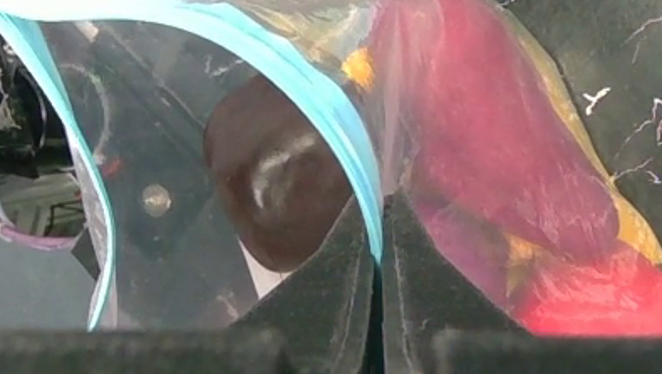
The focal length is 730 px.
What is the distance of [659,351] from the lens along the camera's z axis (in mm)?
34

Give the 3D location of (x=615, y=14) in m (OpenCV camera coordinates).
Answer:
(0.133, -0.080, 0.324)

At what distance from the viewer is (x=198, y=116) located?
0.636 ft

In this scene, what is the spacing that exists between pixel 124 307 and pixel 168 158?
1.50 inches

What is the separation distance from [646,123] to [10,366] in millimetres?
333

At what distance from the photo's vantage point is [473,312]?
88 millimetres

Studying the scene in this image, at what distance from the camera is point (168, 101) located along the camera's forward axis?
190 mm

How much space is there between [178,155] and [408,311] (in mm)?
119

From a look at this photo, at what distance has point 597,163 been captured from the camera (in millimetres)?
327

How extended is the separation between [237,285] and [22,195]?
0.339 m

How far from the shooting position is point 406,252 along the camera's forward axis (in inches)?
4.33

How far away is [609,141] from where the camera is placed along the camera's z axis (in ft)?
1.093

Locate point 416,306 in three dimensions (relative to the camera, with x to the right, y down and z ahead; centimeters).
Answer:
(1.1, 1.4, 9.0)

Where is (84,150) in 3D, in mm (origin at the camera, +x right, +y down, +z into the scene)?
(-58, -9, 175)

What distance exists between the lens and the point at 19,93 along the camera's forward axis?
0.366 meters

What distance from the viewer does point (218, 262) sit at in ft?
0.657
